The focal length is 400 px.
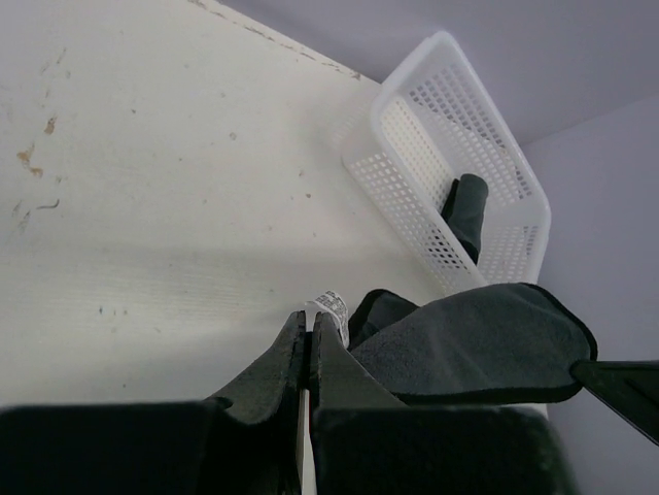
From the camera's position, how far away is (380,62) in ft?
1.95

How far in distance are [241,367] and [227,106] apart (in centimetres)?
27.2

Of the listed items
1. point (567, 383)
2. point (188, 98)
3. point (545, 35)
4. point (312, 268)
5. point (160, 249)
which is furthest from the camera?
point (545, 35)

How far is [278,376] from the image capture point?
8.7 cm

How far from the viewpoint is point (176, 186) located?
378 mm

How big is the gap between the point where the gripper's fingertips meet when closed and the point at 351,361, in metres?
0.05

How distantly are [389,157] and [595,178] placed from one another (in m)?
0.57

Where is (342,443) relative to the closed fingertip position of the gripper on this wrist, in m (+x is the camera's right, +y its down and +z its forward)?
(0.009, -0.009, -0.117)

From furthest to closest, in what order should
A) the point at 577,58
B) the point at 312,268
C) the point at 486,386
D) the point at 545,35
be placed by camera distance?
1. the point at 577,58
2. the point at 545,35
3. the point at 312,268
4. the point at 486,386

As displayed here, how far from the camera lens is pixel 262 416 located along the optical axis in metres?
0.06

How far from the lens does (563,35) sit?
1.831 feet

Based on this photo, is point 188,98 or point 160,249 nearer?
point 160,249

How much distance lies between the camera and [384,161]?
45.0 cm

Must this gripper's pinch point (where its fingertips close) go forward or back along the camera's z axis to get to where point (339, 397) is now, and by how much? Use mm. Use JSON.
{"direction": "back", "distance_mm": 73}

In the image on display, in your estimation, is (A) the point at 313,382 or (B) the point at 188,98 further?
(B) the point at 188,98

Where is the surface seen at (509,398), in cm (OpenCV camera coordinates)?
(12.2, 10.4, 28.1)

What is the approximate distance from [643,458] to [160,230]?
0.84m

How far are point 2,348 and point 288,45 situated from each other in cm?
43.3

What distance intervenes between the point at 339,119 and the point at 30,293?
0.39 meters

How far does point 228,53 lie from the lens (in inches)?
17.45

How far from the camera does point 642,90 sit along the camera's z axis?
69.6 centimetres

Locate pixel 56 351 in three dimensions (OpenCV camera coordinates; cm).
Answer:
(-21.0, 7.5, 29.7)

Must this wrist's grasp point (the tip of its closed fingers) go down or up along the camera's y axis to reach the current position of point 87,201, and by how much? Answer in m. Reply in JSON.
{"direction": "up", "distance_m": 0.065}

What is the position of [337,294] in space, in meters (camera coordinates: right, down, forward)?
(0.001, 0.050, 0.460)

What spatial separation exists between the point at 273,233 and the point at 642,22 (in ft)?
1.89

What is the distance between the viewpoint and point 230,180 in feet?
1.36

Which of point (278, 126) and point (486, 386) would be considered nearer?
point (486, 386)
